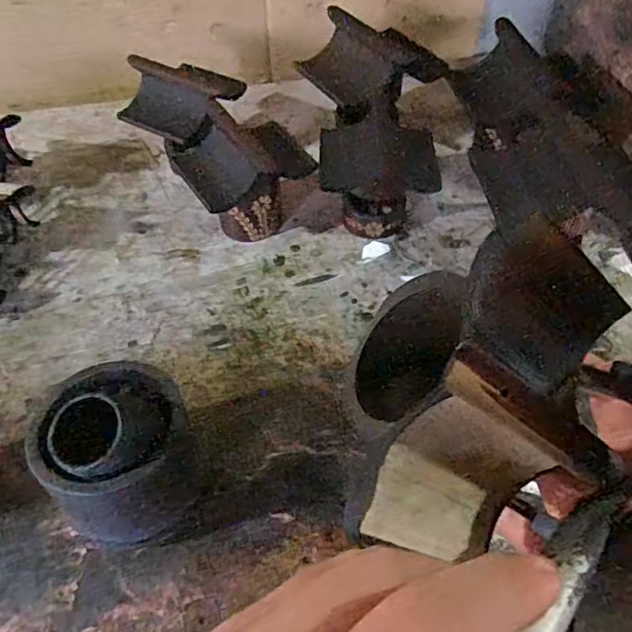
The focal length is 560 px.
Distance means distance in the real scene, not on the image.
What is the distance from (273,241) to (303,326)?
0.124 metres

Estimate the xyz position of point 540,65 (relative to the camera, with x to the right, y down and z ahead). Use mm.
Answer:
(251, -280, 628)

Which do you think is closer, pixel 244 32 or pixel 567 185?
pixel 567 185

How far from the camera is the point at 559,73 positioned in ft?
2.061

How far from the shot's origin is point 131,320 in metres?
0.572

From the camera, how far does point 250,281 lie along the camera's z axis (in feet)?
1.974

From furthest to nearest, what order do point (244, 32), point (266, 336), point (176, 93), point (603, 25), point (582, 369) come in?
point (244, 32)
point (603, 25)
point (176, 93)
point (266, 336)
point (582, 369)

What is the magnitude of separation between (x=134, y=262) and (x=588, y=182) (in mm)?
514

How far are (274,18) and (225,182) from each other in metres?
0.325

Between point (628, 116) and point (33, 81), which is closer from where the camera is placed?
point (628, 116)

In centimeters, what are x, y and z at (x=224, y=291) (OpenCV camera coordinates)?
(-9.6, -2.6, 59.4)

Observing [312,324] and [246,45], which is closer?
[312,324]

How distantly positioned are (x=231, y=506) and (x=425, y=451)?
279 mm

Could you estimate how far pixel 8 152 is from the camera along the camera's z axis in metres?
0.655

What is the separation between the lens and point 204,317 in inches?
22.68

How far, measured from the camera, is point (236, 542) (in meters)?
0.438

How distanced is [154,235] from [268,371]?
0.231 meters

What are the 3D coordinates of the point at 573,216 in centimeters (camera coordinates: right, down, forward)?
(29.0, -11.2, 63.5)

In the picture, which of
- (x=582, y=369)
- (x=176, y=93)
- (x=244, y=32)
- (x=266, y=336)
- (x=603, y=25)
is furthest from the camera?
(x=244, y=32)

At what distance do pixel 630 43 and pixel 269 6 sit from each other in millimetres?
456

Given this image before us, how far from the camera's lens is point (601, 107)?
702mm

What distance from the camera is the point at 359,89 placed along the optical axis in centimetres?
65.7

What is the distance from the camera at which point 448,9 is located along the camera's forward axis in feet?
2.697
